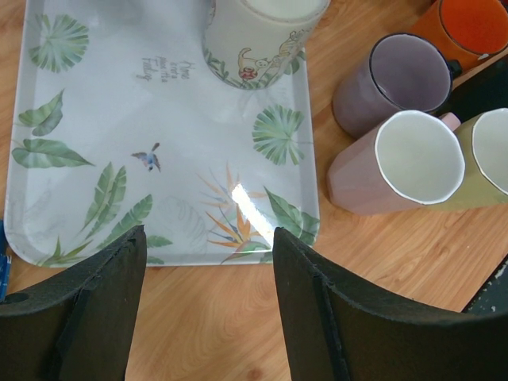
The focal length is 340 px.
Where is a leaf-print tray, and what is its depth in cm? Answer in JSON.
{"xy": [152, 147], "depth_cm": 36.0}
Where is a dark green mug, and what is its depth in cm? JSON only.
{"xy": [506, 86], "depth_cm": 33.3}
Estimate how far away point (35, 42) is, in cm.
36.2
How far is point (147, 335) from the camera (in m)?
0.326
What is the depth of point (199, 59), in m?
0.389
